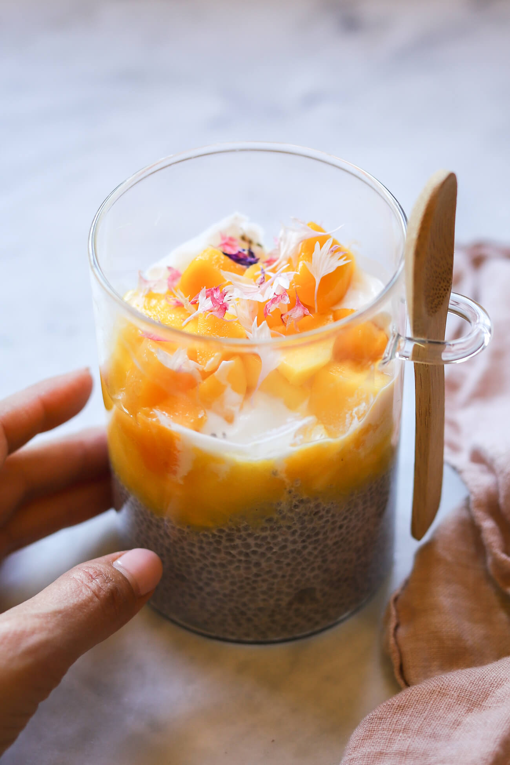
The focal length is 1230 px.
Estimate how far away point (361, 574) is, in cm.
35.2
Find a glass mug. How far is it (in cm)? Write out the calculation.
Pixel: (268, 483)
Edges: (245, 147), (268, 640)
Size in the image = sqrt((268 - 245)^2 + (640 - 147)^2) = 494 px
Physical size: about 13.0 cm
Distance = focal length * physical size / size in the image = 1230 * 13.0 / 494 = 32.4 cm
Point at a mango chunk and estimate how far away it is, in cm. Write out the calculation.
Pixel: (327, 281)
Edges: (316, 223), (326, 310)
Size in the image = sqrt((326 - 316)^2 + (310 - 223)^2) = 88 px
Physical size: about 2.3 cm
Distance = focal length * physical size / size in the image = 1230 * 2.3 / 88 = 32.1 cm
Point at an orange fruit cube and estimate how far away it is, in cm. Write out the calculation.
Pixel: (207, 272)
Edges: (179, 287), (230, 259)
Size in the image = sqrt((230 - 179)^2 + (287 - 259)^2) = 58 px
Physical size: about 1.5 cm
Distance = focal length * physical size / size in the image = 1230 * 1.5 / 58 = 31.8 cm
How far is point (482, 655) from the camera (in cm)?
34.2
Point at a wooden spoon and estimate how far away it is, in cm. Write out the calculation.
Pixel: (430, 326)
Edges: (420, 537), (436, 173)
Size in the image = sqrt((436 - 420)^2 + (537 - 173)^2) = 364 px
Physical size: about 9.0 cm
Distance = focal length * physical size / size in the image = 1230 * 9.0 / 364 = 30.4 cm
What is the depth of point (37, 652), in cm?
29.4
